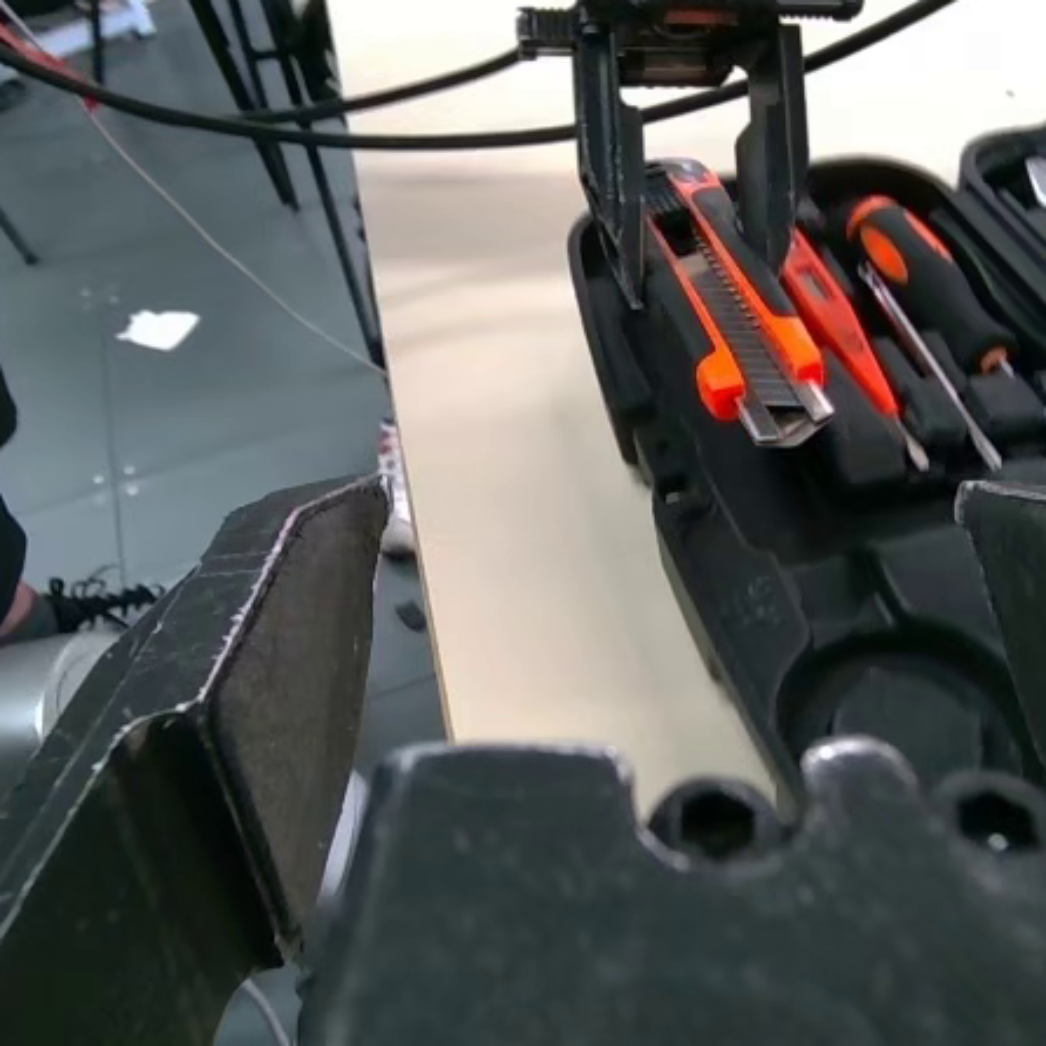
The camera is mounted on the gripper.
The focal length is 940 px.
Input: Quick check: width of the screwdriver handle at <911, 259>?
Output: 0.9 in
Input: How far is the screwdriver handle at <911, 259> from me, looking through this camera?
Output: 12.0 in
